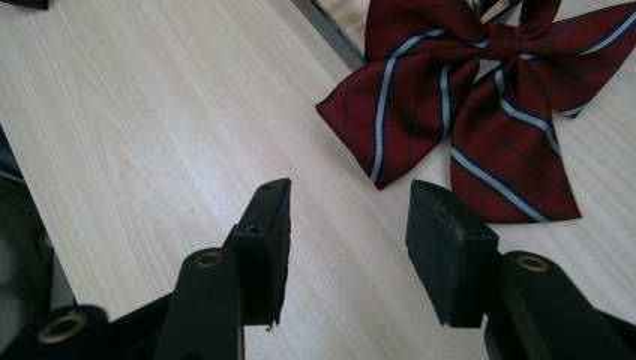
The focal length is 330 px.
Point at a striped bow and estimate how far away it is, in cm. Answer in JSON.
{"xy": [411, 101], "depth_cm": 17.1}
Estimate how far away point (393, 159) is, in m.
0.182
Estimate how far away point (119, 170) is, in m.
0.222
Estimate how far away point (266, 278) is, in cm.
7.3
